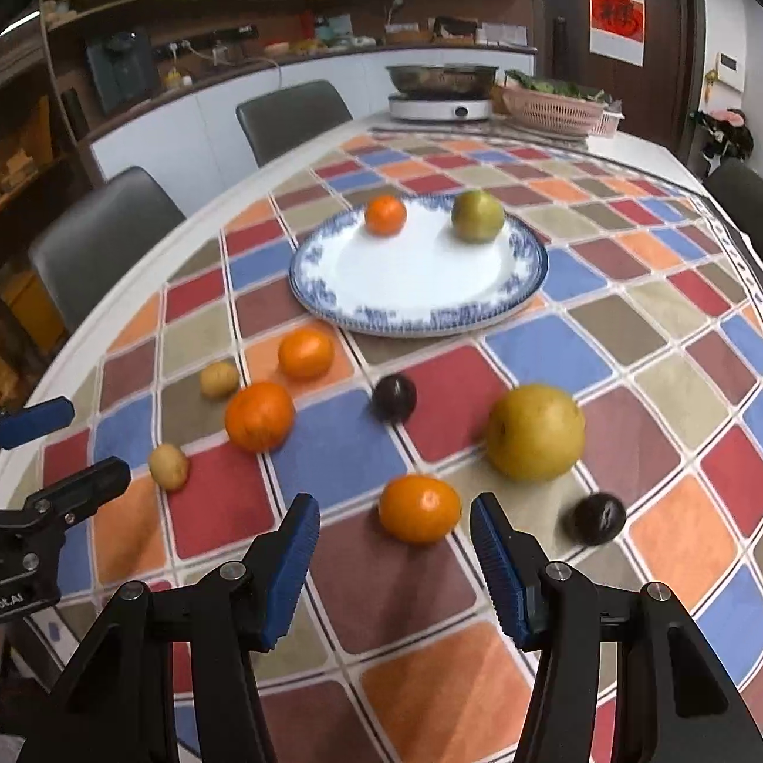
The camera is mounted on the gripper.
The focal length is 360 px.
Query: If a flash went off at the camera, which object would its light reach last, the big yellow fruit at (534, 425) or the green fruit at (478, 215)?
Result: the green fruit
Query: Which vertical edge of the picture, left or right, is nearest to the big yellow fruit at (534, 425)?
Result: right
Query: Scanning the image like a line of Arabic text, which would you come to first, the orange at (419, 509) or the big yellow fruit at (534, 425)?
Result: the big yellow fruit
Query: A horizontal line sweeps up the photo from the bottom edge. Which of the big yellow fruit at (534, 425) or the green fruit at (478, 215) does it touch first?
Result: the big yellow fruit
